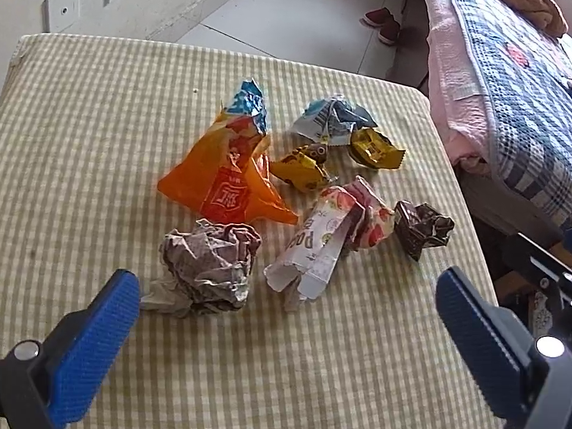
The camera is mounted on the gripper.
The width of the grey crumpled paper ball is 61 mm.
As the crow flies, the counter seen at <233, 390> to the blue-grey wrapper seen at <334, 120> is 270 mm.
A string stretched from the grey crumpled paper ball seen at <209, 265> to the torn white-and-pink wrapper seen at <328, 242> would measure 98 mm.
